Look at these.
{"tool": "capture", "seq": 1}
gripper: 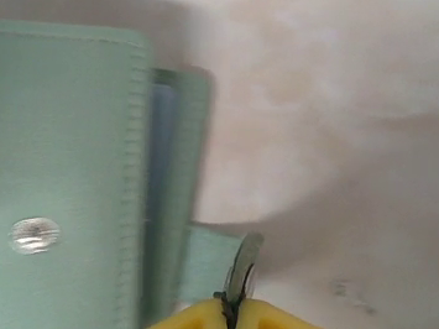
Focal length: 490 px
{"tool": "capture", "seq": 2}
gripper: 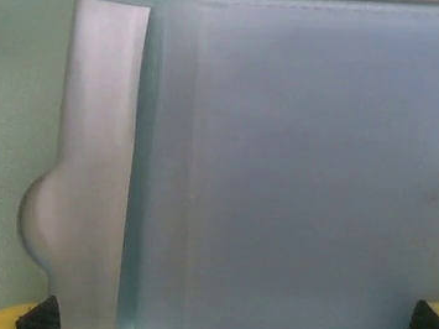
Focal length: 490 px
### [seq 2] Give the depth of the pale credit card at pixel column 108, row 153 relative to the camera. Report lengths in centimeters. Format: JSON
{"value_cm": 10.8}

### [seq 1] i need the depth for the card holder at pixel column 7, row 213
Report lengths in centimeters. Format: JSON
{"value_cm": 11.9}

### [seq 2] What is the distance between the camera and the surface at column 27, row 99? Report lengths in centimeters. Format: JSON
{"value_cm": 11.0}

